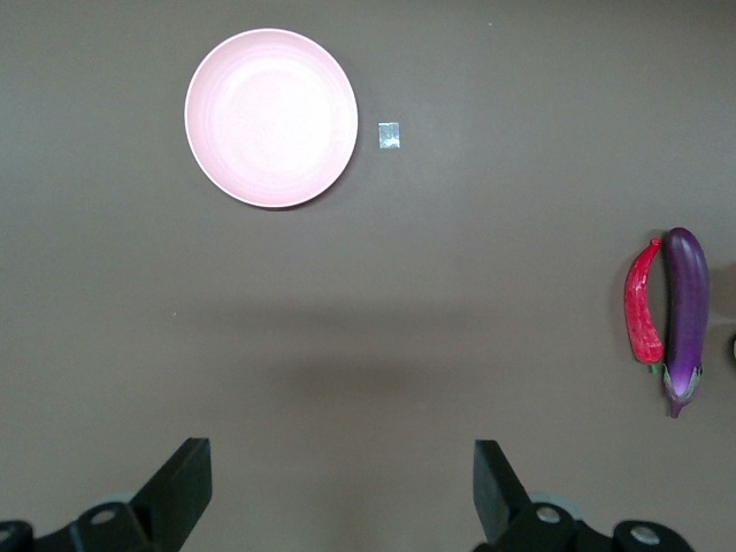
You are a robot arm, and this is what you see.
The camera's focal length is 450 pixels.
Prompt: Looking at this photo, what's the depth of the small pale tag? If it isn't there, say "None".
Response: 538 mm

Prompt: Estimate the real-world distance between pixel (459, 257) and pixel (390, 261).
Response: 87 mm

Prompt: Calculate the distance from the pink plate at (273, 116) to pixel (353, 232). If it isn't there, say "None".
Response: 167 mm

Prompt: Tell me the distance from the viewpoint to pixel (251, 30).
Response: 519 mm

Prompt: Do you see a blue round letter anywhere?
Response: no

